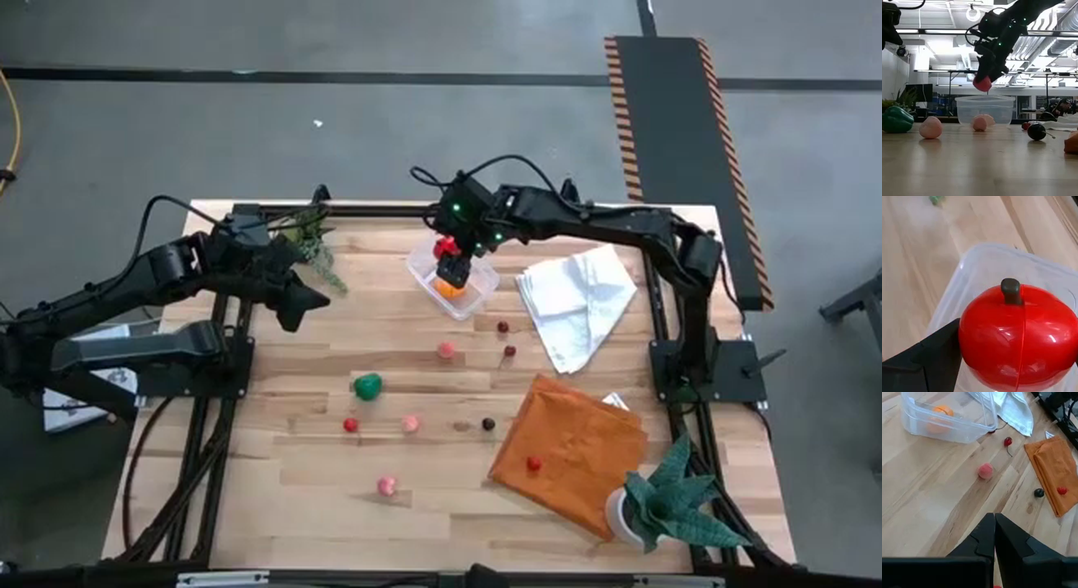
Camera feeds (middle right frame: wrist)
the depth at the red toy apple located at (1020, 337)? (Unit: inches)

3

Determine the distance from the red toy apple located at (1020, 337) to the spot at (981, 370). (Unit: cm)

2

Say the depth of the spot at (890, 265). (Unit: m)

0.27

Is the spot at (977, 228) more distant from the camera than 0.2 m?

yes

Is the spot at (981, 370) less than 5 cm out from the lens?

no

